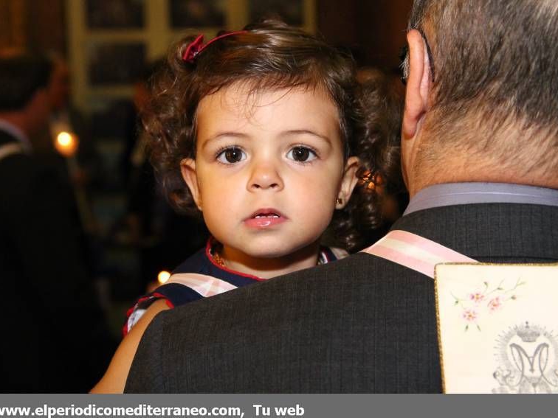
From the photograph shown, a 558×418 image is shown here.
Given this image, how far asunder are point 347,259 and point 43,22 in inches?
283

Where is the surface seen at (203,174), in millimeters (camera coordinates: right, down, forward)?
(-166, -76, 1857)

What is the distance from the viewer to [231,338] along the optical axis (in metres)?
1.24

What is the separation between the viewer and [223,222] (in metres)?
1.79

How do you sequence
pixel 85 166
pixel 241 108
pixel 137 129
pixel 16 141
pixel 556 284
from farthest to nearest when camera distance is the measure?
pixel 85 166, pixel 16 141, pixel 137 129, pixel 241 108, pixel 556 284

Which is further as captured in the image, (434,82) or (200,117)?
(200,117)

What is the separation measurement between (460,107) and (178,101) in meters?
0.90

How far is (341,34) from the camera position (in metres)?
2.71

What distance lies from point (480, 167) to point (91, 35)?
700 cm

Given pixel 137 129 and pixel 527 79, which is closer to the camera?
pixel 527 79

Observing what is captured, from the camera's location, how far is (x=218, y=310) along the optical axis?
1.29 meters

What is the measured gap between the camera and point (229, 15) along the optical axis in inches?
301

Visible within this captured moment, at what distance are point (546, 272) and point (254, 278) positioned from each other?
2.76ft

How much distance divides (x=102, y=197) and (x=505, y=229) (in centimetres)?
703

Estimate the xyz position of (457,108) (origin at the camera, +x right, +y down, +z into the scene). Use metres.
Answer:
(0.27, -0.15, 1.28)

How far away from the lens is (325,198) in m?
1.83

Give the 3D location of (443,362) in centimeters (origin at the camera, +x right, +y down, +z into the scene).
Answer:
(22, 21, 115)

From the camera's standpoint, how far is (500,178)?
125 centimetres

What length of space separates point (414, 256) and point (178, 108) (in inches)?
37.9

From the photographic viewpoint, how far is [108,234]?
7.92 metres

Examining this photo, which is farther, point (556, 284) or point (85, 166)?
point (85, 166)

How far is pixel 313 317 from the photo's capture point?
1.22 m

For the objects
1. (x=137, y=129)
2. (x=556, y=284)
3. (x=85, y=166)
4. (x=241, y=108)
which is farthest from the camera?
(x=85, y=166)
